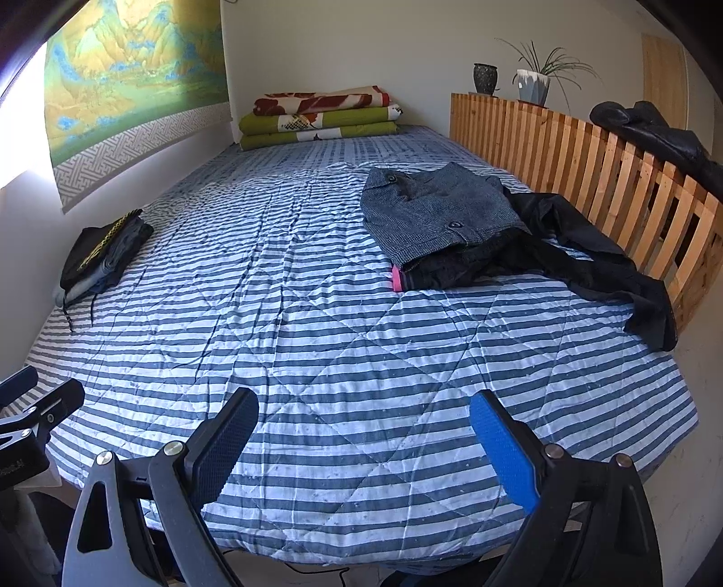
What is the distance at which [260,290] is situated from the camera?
389 millimetres

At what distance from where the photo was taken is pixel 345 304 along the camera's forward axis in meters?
0.36

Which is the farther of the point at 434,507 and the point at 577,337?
the point at 577,337

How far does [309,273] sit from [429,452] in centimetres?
29.6

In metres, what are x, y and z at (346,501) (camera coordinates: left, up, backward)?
(0.014, -0.157, -0.196)

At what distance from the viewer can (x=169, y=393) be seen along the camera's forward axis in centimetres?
27.2

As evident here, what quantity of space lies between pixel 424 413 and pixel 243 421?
7.68 inches

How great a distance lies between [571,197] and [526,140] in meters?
0.27

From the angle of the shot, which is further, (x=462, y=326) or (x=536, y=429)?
(x=462, y=326)

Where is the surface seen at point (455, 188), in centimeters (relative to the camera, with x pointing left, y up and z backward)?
(-18.5, 25.1, -49.6)

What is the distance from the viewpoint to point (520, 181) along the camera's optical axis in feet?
2.23

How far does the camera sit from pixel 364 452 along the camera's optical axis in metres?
0.23

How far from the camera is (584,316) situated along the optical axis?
0.32m

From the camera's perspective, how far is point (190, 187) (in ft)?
2.92

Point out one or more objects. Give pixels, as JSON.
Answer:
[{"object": "wooden slat rail", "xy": [601, 172]}]

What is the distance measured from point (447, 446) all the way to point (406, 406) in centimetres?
5.7

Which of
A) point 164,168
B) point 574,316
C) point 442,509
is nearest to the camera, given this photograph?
point 442,509

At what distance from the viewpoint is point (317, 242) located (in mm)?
469
